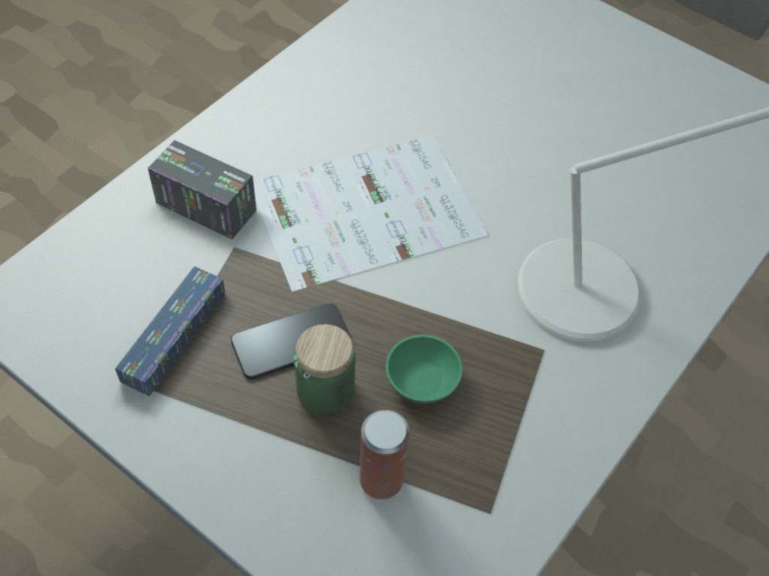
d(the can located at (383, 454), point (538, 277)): 0.4 metres
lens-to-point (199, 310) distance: 1.3 metres
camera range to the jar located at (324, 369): 1.1 metres
